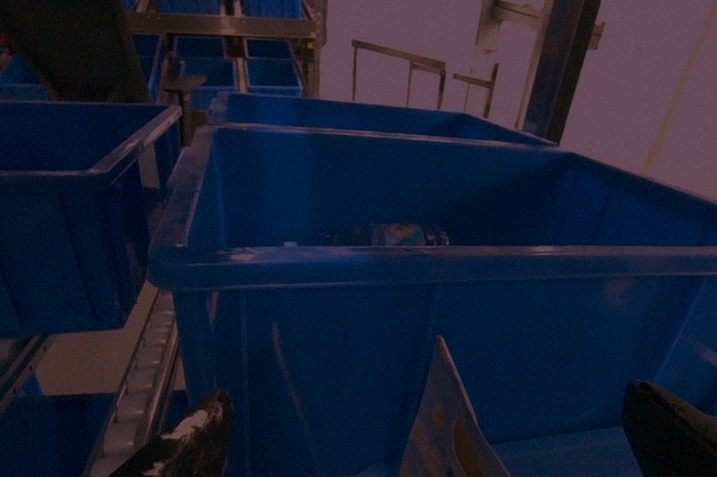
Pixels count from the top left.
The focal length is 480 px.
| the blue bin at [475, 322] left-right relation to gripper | right |
